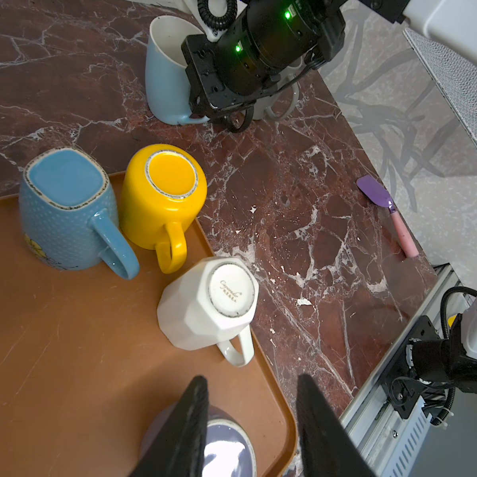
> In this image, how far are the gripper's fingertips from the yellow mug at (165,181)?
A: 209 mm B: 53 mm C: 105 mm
A
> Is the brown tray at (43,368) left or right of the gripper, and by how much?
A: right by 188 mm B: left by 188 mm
B
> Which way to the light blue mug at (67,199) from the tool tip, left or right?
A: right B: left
B
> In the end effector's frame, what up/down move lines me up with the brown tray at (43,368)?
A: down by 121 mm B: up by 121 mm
A
